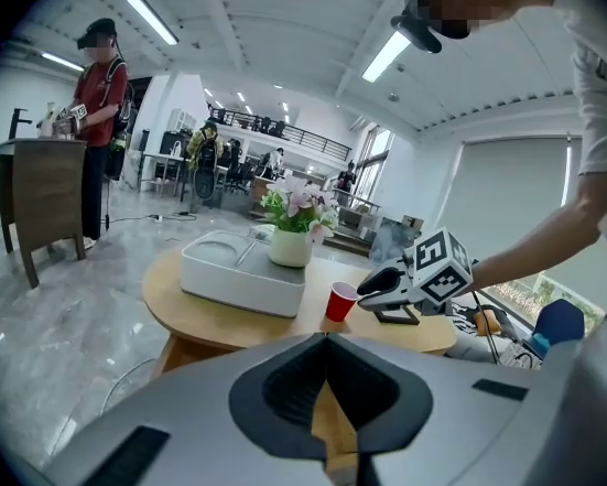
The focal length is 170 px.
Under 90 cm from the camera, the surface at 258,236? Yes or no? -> yes
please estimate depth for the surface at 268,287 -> 30.9 cm from the camera.
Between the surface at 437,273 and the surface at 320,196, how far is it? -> Estimated: 28.4 cm.
